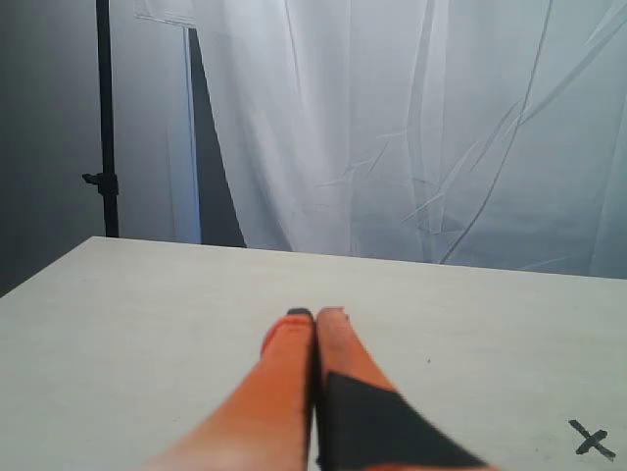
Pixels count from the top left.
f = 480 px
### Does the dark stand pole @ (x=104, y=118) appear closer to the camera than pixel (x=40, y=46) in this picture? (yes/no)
yes

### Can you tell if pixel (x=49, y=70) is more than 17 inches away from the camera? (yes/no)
yes

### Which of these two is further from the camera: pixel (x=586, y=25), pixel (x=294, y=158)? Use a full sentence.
Of pixel (x=586, y=25) and pixel (x=294, y=158), the one farther from the camera is pixel (x=294, y=158).

